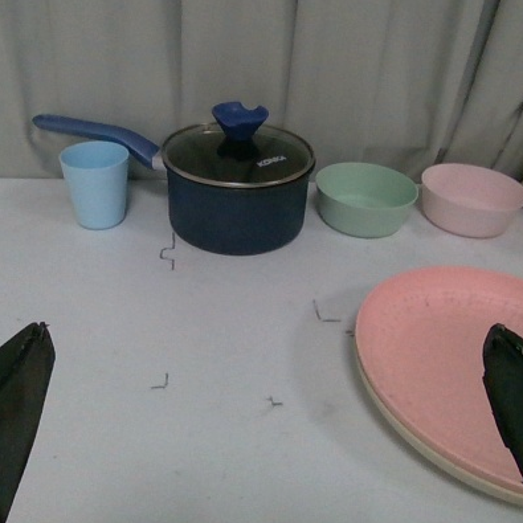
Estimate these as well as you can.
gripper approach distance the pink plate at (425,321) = 284 mm
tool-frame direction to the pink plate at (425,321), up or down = down
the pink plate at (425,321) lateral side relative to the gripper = right
